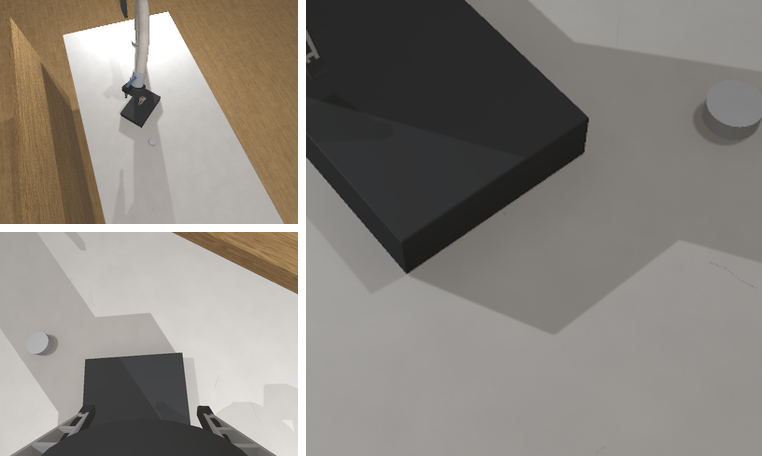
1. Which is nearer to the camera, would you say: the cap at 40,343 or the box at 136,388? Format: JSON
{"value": "box"}
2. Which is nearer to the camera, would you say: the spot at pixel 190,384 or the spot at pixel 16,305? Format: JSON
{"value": "spot at pixel 190,384"}
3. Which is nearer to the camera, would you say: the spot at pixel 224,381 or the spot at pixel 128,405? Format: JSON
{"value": "spot at pixel 128,405"}
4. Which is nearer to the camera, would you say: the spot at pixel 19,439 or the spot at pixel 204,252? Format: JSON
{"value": "spot at pixel 19,439"}
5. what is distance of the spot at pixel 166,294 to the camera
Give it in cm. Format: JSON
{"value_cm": 25.6}
